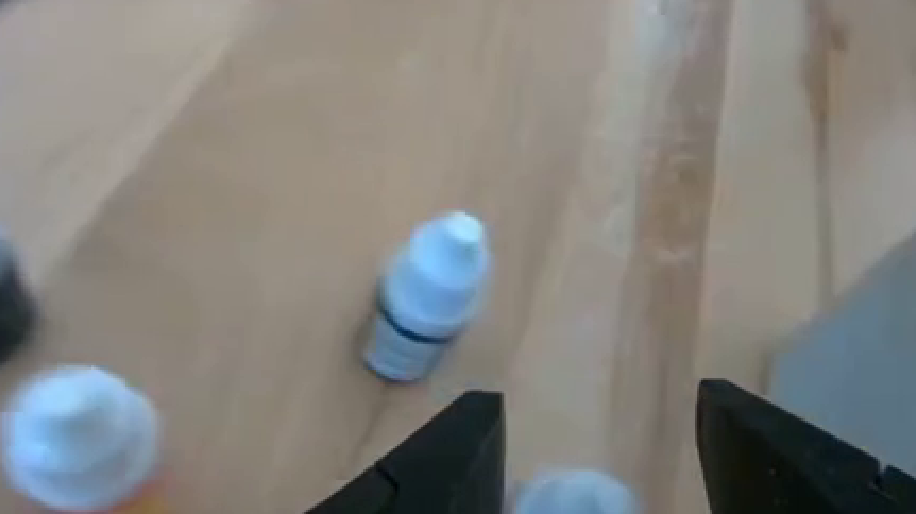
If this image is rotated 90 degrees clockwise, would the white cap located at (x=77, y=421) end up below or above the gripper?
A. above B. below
A
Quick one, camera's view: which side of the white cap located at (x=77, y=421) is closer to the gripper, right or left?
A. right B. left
A
